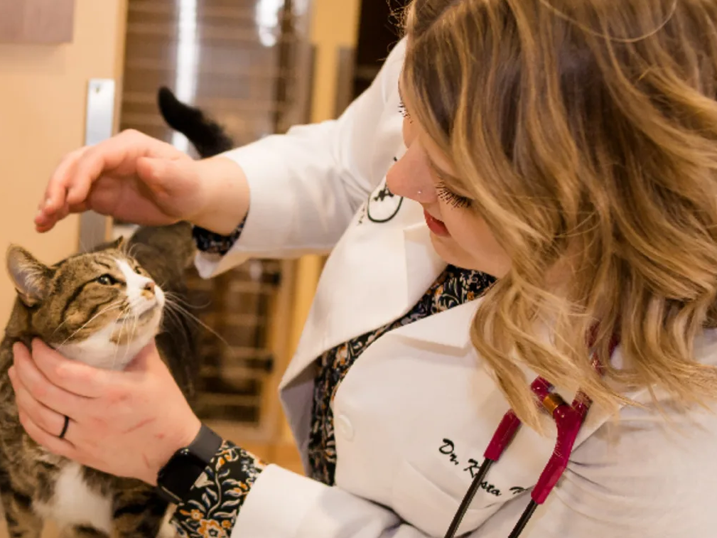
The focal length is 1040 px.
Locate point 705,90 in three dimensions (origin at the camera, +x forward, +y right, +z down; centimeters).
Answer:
(64, 22, -11)

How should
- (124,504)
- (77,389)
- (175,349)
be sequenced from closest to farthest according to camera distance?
1. (77,389)
2. (124,504)
3. (175,349)

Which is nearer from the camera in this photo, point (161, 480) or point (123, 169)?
point (161, 480)

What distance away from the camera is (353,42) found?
3.11 metres

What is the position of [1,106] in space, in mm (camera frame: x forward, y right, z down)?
(1313, -446, -203)

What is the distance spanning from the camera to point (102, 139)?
1.41m

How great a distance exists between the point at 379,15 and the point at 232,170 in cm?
266

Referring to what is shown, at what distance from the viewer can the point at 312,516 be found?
862 mm

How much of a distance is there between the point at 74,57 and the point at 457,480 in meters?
0.82

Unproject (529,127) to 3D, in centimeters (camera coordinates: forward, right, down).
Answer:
(64, 11, -9)

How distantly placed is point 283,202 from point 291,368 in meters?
0.19

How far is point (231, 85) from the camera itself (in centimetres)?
318

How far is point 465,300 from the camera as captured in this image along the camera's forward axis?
37.8 inches

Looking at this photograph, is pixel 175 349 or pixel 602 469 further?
pixel 175 349

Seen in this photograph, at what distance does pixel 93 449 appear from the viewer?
2.84ft

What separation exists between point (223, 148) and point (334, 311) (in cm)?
41

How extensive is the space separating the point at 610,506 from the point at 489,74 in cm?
31

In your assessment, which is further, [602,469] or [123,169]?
[123,169]

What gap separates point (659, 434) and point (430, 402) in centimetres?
23

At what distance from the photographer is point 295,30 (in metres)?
3.11

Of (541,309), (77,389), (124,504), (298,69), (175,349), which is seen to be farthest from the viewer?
(298,69)

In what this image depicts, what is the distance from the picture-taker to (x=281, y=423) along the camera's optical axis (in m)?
3.37

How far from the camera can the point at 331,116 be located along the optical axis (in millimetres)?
3124
